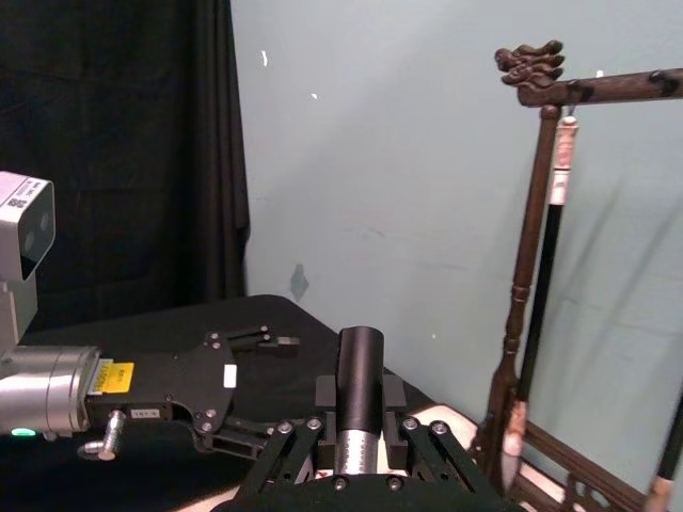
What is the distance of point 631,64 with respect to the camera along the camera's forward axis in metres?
0.326

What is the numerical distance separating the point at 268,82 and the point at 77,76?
0.338 metres

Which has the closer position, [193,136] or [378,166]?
[378,166]

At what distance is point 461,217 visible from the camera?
48.4cm

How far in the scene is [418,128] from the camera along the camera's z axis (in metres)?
0.514

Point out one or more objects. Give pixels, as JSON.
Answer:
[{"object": "water-based marker", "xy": [361, 369]}]

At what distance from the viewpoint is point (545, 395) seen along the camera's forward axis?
418 millimetres

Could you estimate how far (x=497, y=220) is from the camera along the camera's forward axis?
445 mm

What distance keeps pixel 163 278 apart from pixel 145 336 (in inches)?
14.83

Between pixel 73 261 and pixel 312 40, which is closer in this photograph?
pixel 312 40

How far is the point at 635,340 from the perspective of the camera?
349 mm

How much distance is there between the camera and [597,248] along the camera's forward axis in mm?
367

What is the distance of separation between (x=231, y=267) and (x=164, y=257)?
5.89 inches

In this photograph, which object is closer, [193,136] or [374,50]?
[374,50]

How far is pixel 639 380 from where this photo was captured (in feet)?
1.150

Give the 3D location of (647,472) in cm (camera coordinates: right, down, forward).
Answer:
(25.6, 18.0, 34.9)

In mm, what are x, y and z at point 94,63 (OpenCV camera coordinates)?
(-451, -354, 754)

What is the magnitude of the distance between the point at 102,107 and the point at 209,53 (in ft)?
0.744
